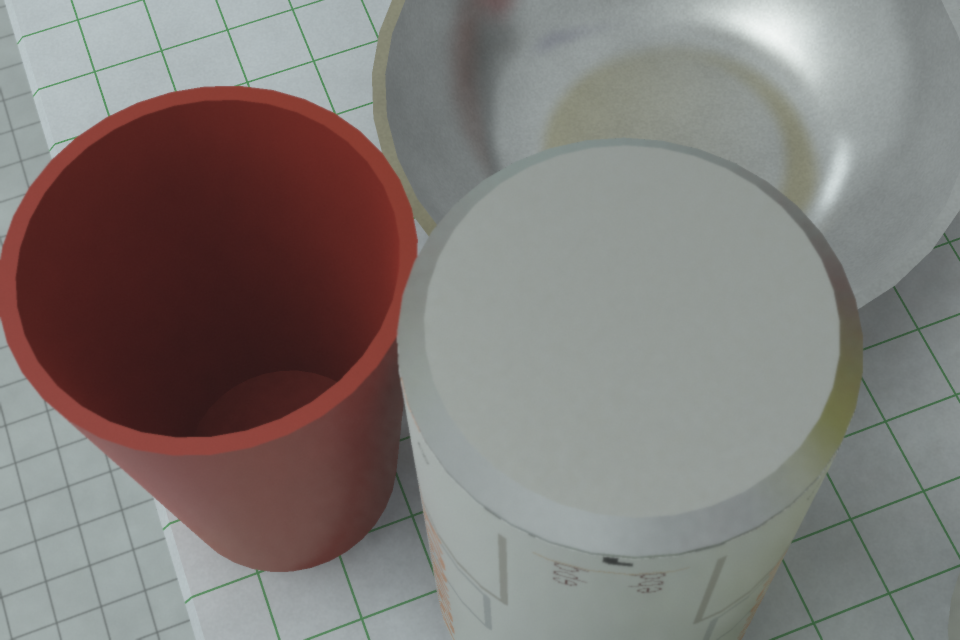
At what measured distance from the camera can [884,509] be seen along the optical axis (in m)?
0.326

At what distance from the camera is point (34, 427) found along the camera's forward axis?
1.003 meters

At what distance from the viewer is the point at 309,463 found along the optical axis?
0.833ft

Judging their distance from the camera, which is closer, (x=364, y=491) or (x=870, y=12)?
(x=364, y=491)

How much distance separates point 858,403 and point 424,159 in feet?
0.366

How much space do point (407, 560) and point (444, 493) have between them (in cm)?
10.9

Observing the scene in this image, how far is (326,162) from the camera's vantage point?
0.269m

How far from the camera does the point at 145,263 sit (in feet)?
0.950

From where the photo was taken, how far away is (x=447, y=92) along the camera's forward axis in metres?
0.357

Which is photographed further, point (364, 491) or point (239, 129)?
point (364, 491)

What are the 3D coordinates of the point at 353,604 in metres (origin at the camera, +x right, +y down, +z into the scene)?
(-0.027, 0.060, 0.319)

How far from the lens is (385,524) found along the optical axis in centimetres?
32.7

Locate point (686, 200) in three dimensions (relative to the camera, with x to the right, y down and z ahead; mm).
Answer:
(30, -17, 220)

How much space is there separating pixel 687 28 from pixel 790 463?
199 millimetres

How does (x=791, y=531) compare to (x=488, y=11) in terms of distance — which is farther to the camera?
(x=488, y=11)

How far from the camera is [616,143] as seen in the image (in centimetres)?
22.6

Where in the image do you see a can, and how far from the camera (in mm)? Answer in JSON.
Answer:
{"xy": [621, 392], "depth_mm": 206}

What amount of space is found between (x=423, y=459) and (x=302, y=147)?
2.95 inches
